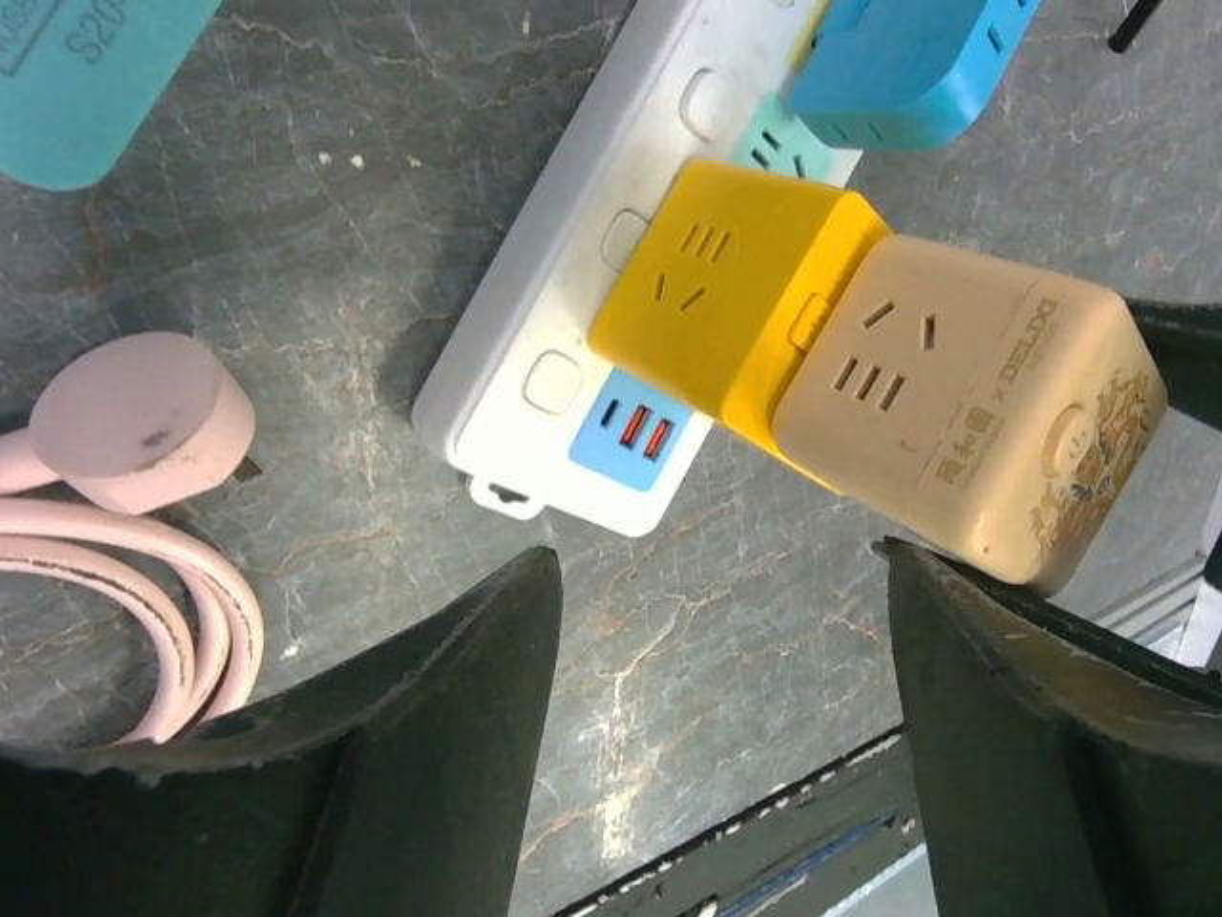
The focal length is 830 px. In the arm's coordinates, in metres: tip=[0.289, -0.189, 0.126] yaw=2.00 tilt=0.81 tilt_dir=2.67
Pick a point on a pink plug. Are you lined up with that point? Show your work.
Pink plug: at (138, 419)
Spot straight below the gripper: (502, 426)
Offset right in the picture ≈ -0.074 m
Offset up in the picture ≈ 0.021 m
Picture right, in the arm's axes = (cos(yaw), sin(yaw)) = (cos(2.00), sin(2.00)) = (-0.416, 0.909)
Picture up, in the arm's axes = (-sin(yaw), cos(yaw)) = (-0.909, -0.416)
Move = offset right · picture right + offset up · picture up = -0.074 · (-0.416, 0.909) + 0.021 · (-0.909, -0.416) = (0.012, -0.076) m
New position = tip + move = (0.289, -0.189) + (0.012, -0.076) = (0.301, -0.265) m
Distance to move = √(0.012² + (-0.076)²) = 0.077 m
Lined up (within 0.02 m)? 0.077 ≥ 0.02, so no
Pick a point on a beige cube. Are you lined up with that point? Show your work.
Beige cube: at (967, 430)
Spot straight below the gripper: (502, 426)
Offset right in the picture ≈ 0.046 m
Offset up in the picture ≈ 0.019 m
Picture right, in the arm's axes = (cos(yaw), sin(yaw)) = (cos(2.00), sin(2.00)) = (-0.416, 0.909)
Picture up, in the arm's axes = (-sin(yaw), cos(yaw)) = (-0.909, -0.416)
Move = offset right · picture right + offset up · picture up = 0.046 · (-0.416, 0.909) + 0.019 · (-0.909, -0.416) = (-0.036, 0.034) m
New position = tip + move = (0.289, -0.189) + (-0.036, 0.034) = (0.253, -0.155) m
Distance to move = √((-0.036)² + 0.034²) = 0.050 m
Lined up (within 0.02 m)? 0.050 ≥ 0.02, so no
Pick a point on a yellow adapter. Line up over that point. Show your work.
Yellow adapter: at (720, 306)
Spot straight below the gripper: (502, 426)
Offset right in the picture ≈ 0.039 m
Offset up in the picture ≈ 0.033 m
Picture right, in the arm's axes = (cos(yaw), sin(yaw)) = (cos(2.00), sin(2.00)) = (-0.416, 0.909)
Picture up, in the arm's axes = (-sin(yaw), cos(yaw)) = (-0.909, -0.416)
Move = offset right · picture right + offset up · picture up = 0.039 · (-0.416, 0.909) + 0.033 · (-0.909, -0.416) = (-0.046, 0.022) m
New position = tip + move = (0.289, -0.189) + (-0.046, 0.022) = (0.243, -0.167) m
Distance to move = √((-0.046)² + 0.022²) = 0.051 m
Lined up before the move (within 0.02 m)? 0.051 ≥ 0.02, so no
